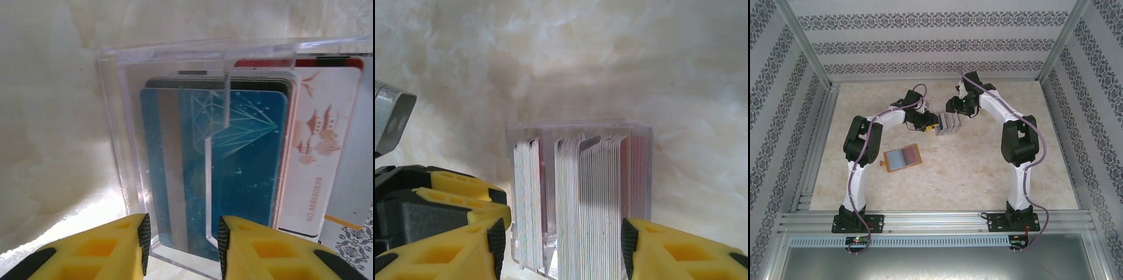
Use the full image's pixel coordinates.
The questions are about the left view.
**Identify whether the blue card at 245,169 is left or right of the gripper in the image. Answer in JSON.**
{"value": "right"}

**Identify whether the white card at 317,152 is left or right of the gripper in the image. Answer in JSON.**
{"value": "right"}

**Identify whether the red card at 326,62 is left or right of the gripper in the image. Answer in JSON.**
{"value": "right"}

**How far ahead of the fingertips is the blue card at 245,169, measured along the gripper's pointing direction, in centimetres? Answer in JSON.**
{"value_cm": 0.5}

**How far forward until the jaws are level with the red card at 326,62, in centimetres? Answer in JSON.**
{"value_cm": 3.0}

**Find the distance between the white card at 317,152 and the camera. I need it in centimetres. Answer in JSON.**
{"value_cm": 10.2}

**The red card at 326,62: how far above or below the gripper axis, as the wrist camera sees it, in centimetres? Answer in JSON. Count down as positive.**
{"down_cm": -6.0}

